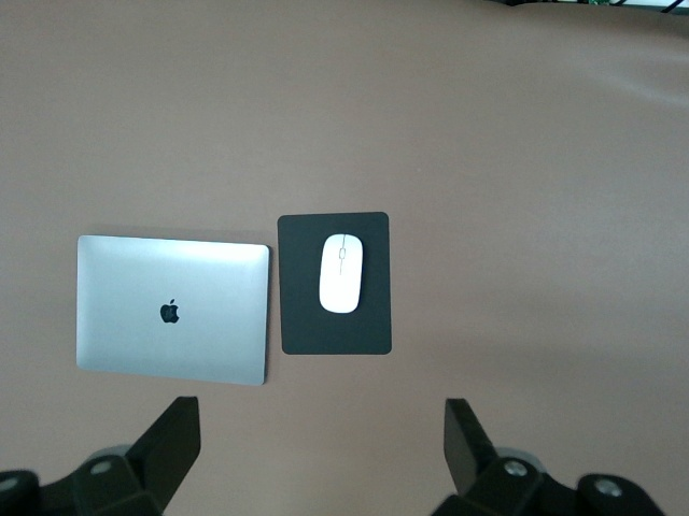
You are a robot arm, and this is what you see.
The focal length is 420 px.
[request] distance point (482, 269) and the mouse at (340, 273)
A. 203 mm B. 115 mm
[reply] A
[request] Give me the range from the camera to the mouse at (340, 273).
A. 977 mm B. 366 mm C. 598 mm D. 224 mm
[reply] C
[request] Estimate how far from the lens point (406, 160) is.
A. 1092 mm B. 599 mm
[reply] B
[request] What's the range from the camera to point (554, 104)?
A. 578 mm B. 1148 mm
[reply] A
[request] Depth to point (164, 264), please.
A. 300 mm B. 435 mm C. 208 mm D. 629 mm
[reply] D
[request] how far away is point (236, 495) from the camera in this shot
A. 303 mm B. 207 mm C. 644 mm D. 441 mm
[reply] C
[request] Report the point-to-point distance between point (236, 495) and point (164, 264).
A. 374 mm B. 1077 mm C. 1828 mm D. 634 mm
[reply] A
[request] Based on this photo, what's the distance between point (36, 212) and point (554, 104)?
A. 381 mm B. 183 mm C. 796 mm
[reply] C
